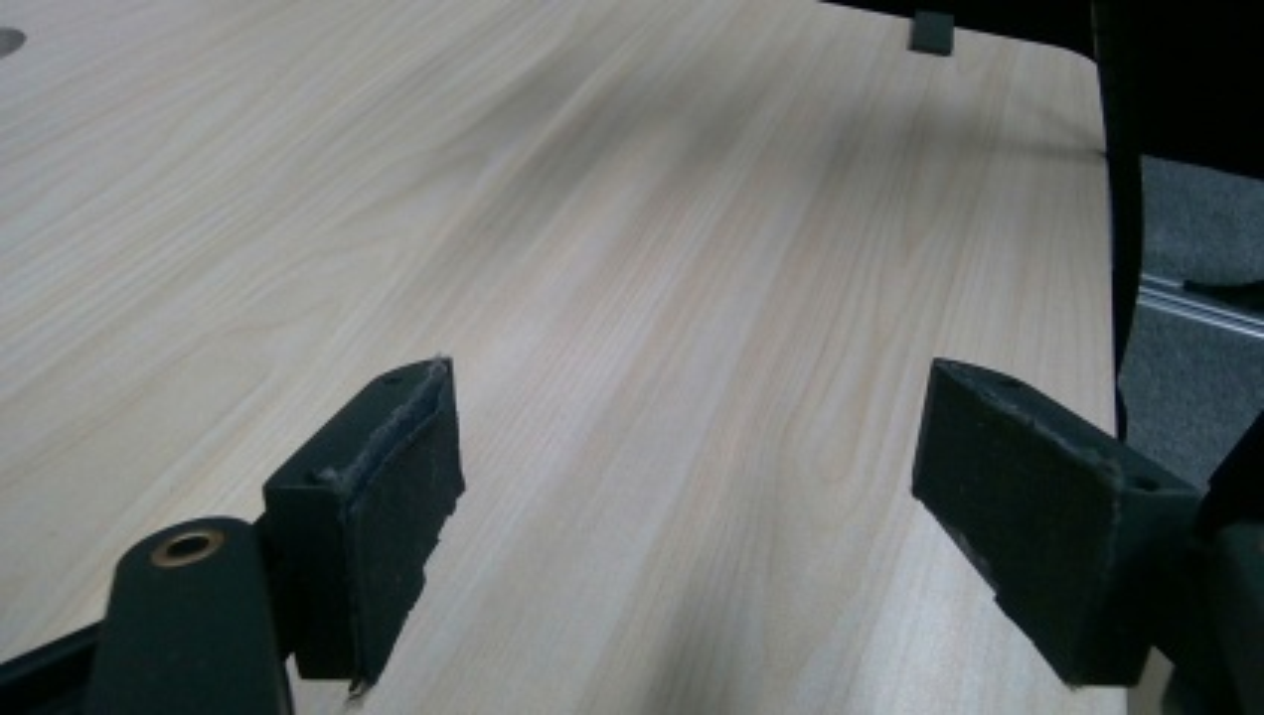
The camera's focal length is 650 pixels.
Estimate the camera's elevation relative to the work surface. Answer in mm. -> Around 150 mm.
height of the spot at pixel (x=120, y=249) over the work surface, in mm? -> Around 0 mm.
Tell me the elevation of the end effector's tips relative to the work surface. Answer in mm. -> Around 58 mm.
